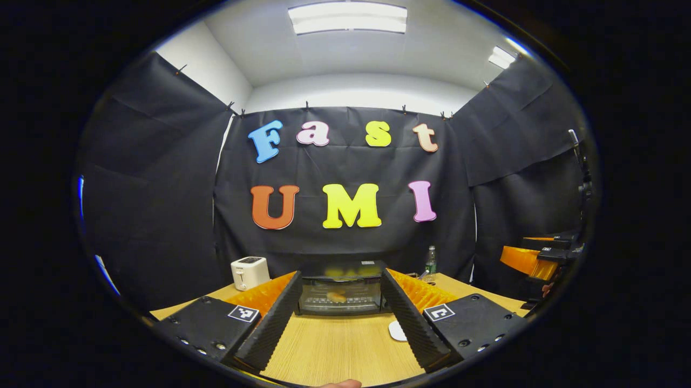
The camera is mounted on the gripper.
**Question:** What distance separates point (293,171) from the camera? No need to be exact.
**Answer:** 38 in.

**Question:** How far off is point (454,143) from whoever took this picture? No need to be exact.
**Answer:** 43 in.

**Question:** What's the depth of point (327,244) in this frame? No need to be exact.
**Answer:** 34 in.

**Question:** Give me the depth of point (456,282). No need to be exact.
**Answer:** 22 in.

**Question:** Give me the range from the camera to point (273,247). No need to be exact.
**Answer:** 34 in.

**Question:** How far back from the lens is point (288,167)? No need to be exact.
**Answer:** 38 in.

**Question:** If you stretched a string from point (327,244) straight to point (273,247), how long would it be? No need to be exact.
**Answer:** 12 in.

